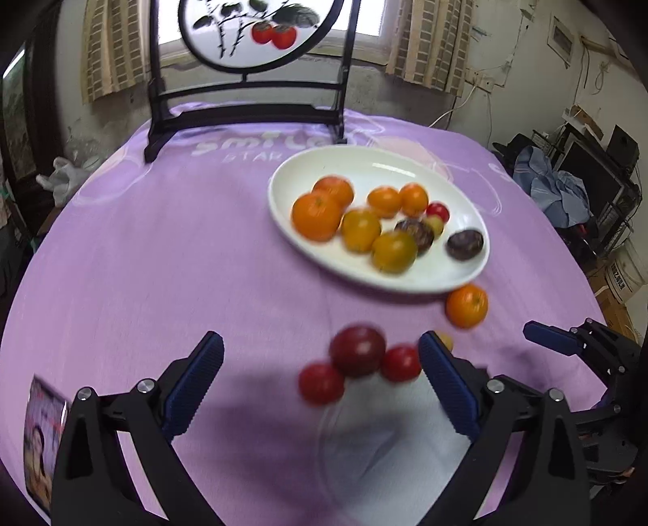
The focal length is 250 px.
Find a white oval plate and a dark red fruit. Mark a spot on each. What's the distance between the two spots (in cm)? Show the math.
White oval plate: pixel (420, 173), depth ~ 33.0 cm
Dark red fruit: pixel (357, 350), depth ~ 15.0 cm
Gap in the image plane ~ 22.7 cm
Depth gap = 33.0 - 15.0 = 18.0 cm
Straight-line distance = sqrt(gap in the image plane**2 + depth gap**2) = sqrt(22.7**2 + 18.0**2) = 29.0 cm
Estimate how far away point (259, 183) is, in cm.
29.7
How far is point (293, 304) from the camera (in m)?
0.201
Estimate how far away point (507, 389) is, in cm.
6.1
